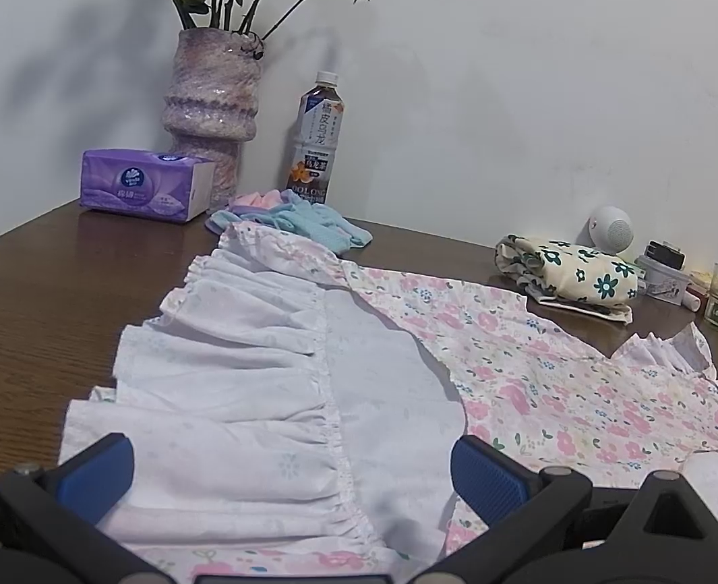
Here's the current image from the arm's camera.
Tell me which of the surface at <176, 362> and the surface at <210, 530> sits nearer to the lens. Reply in plain English.
The surface at <210, 530>, it seems.
How far off is the surface at <337, 246> from whoever took this picture? Answer in centimeters. Reply in plain English.
The camera is 50.9 cm from the surface at <337, 246>.
When you look at this picture and think about how far things are from the camera, which would you say is nearer, the surface at <31, 519> or the surface at <615, 346>? Reply in plain English.
The surface at <31, 519> is nearer.
What distance separates the surface at <327, 171> from the camera? Answer in centimeters. Reply in plain English.
Roughly 70.4 cm from the viewpoint.
Let me know the depth of the surface at <307, 56>. Answer in centimeters. Reply in plain English.
Approximately 70.6 cm.
